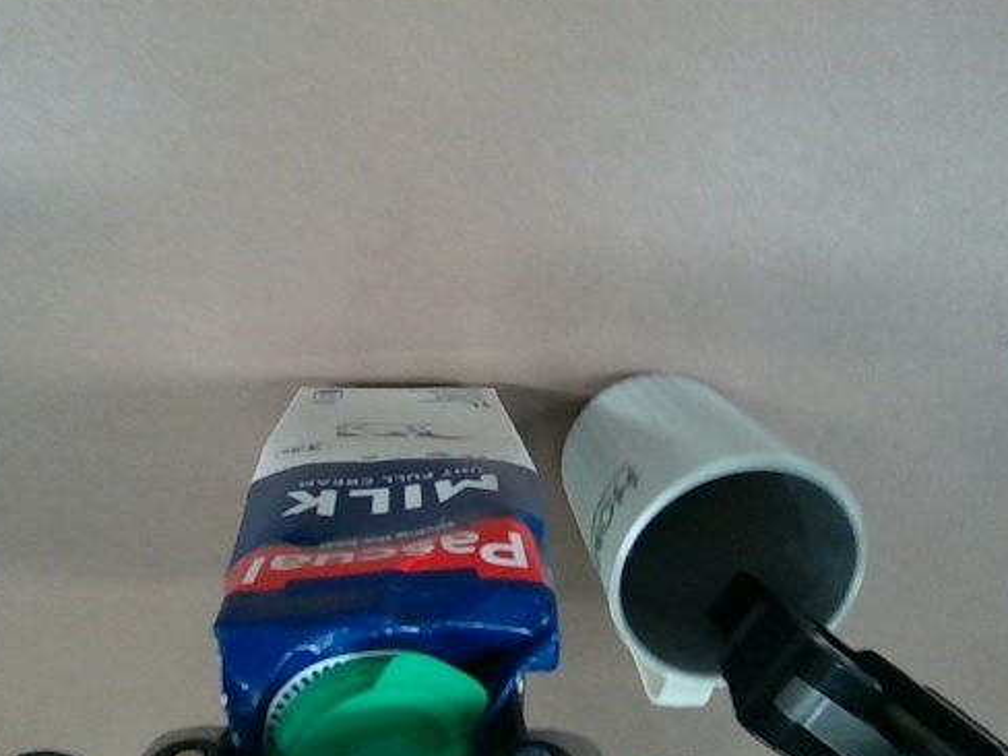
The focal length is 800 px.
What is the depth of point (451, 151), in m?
0.295
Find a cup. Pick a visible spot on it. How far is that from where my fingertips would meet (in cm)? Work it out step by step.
Where the fingertips would meet: pixel (390, 726), depth: about 16.4 cm
Cup: pixel (666, 482), depth: about 23.1 cm
Ahead = object depth - fingertip depth = 23.1 - 16.4 = 6.7 cm
Right of the fingertips: about 7.5 cm
Down from the fingertips: about -4.5 cm
Straight-line distance = sqrt(ahead^2 + right^2 + down^2) = sqrt(6.7^2 + 7.5^2 + (-4.5)^2) = 11.0 cm
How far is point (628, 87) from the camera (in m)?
0.293
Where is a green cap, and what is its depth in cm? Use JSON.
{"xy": [372, 740], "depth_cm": 11.6}
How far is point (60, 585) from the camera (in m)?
0.333
